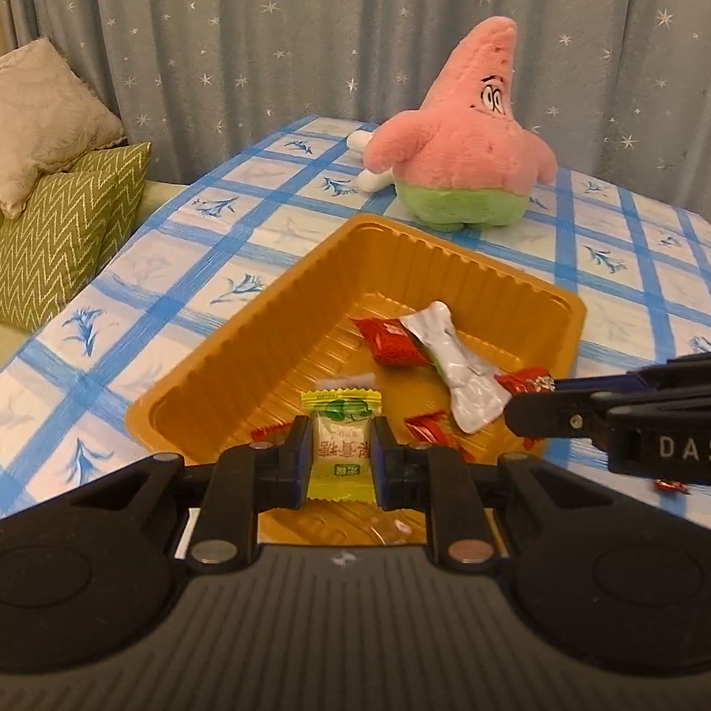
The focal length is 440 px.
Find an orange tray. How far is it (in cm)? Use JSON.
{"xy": [261, 324], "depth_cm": 29.8}
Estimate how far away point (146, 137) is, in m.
1.01
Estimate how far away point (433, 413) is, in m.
0.29
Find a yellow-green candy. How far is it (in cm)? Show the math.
Location: (341, 447)
Edges: (341, 388), (341, 501)
Size in pixels = 501 - 388 = 113 px
Actual size ≈ 4.1 cm
Distance = focal length · actual size / size in pixels = 440 · 4.1 / 113 = 16.0 cm
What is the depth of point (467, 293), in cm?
35.5
